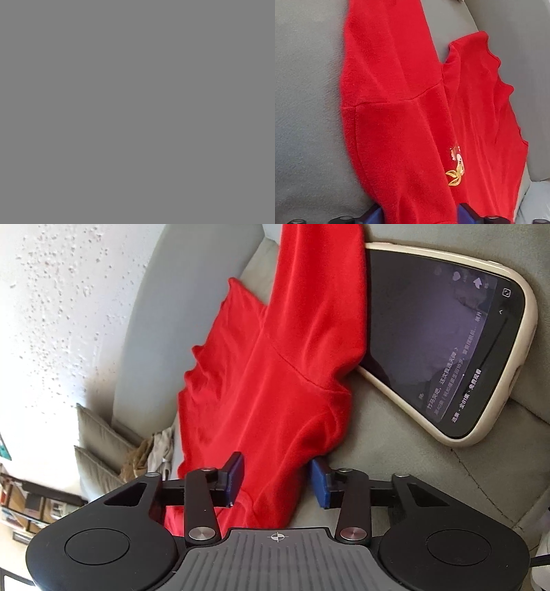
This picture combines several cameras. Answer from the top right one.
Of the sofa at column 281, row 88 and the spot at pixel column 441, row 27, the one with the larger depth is the spot at pixel column 441, row 27.
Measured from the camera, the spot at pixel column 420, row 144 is 16.2 cm away.
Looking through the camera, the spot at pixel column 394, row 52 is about 18.2 cm away.
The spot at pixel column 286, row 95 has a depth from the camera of 11.1 cm.
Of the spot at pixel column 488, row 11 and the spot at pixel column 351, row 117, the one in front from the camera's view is the spot at pixel column 351, row 117.
